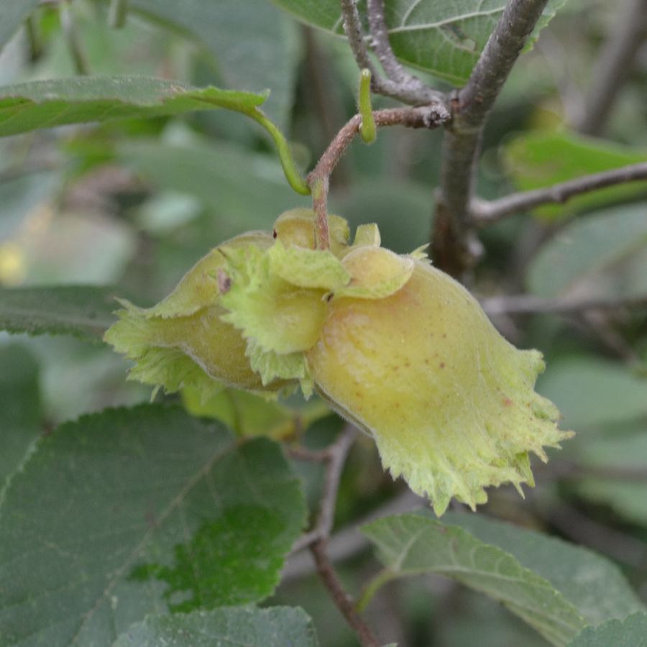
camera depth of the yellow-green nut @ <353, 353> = 0.125 metres
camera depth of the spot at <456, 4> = 0.147 metres
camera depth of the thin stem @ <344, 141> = 0.129 metres
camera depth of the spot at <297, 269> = 0.123 metres
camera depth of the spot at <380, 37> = 0.145 metres
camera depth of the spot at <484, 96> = 0.141 metres
